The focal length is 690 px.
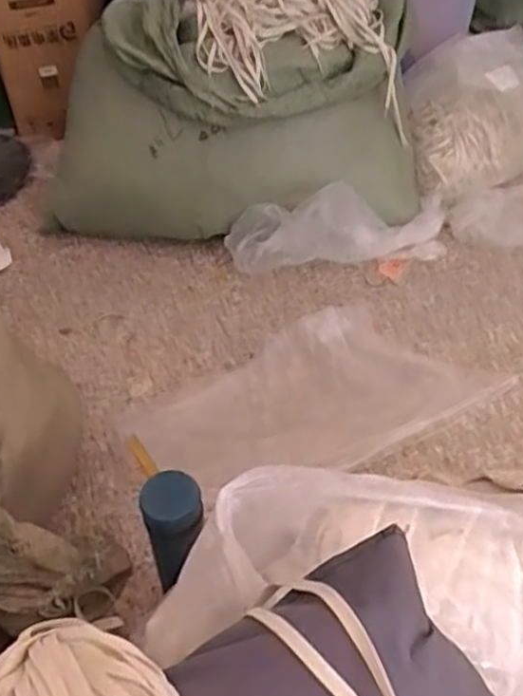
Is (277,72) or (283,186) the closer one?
(277,72)

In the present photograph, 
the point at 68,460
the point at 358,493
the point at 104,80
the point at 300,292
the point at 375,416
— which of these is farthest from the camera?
the point at 300,292

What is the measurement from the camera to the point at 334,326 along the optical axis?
42.41 inches

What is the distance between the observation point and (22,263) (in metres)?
1.334

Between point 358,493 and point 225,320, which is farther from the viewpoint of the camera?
point 225,320

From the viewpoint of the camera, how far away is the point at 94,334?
118.5cm

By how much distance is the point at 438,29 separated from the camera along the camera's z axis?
4.263 ft

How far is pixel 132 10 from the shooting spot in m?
1.106

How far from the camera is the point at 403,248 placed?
125.4 centimetres

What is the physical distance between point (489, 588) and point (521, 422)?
1.776 feet

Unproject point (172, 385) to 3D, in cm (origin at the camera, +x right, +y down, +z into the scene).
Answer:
(-14.2, 6.0, 110.2)

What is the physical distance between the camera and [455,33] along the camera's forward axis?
1.314 meters

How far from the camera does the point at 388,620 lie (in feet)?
1.160

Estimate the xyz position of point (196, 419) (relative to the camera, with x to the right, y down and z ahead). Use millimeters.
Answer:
(-94, 103, 1005)

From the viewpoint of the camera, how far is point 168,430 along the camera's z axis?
98.8 cm

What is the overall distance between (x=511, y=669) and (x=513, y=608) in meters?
0.047

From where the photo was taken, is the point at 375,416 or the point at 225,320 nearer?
the point at 375,416

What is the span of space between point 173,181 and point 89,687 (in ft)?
3.232

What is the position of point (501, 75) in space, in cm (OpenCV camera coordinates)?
(44.4, -50.4, 128.2)

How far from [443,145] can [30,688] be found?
1149mm

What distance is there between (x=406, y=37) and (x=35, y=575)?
102.0cm

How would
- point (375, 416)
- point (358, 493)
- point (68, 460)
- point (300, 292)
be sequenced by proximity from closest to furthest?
point (358, 493)
point (68, 460)
point (375, 416)
point (300, 292)

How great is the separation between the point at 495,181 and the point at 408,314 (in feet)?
1.136
